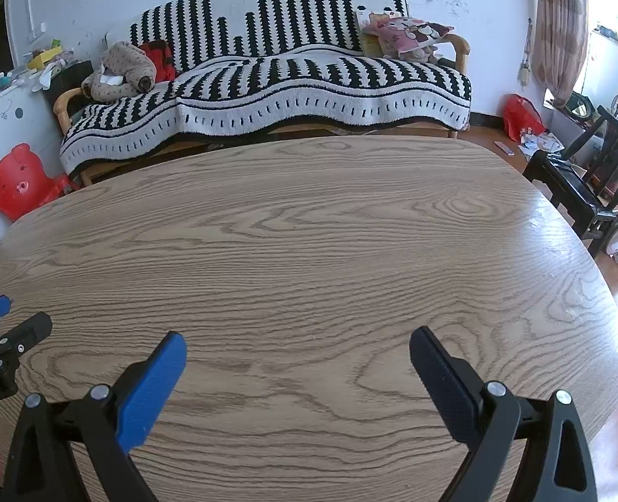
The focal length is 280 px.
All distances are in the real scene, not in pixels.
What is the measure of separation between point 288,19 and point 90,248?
130.8cm

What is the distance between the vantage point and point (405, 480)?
0.129 m

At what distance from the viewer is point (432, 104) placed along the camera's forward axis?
810 millimetres

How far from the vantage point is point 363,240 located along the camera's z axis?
27.8 centimetres

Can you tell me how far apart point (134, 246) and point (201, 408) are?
0.722ft

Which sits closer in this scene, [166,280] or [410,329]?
[410,329]

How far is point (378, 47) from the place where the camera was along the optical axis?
3.223ft

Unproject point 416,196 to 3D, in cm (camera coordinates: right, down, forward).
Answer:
(13.6, -7.0, 32.7)

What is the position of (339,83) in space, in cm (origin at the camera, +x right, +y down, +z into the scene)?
(10.1, -53.4, 76.1)

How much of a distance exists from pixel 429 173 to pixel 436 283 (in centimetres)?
19.8

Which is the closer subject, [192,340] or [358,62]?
[192,340]

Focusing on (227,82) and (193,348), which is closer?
(193,348)

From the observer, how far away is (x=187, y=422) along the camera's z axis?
16.2 cm

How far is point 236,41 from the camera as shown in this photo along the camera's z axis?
996mm

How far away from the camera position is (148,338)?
0.685 ft

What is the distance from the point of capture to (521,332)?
0.192m

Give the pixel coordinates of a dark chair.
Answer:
(586, 177)

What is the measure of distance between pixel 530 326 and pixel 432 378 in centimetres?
20.1
